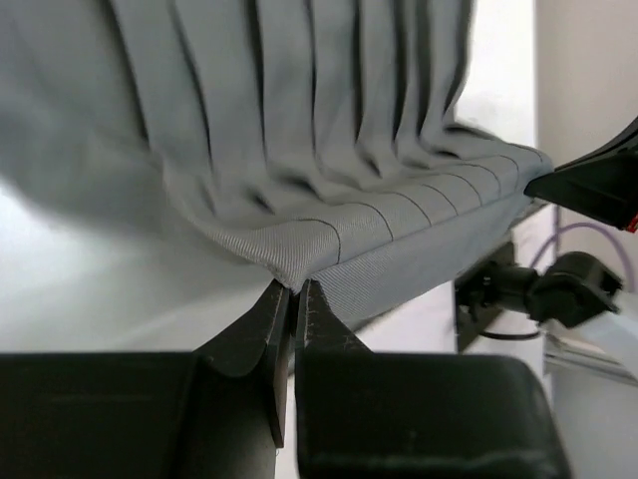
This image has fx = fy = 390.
### In this picture, how far from the camera is the surface at x=19, y=305?
0.196 meters

### How far back from the lens is the surface at x=507, y=197?
0.332 meters

### By what amount is the surface at x=585, y=255 deeper than the surface at x=32, y=181?
0.294 meters

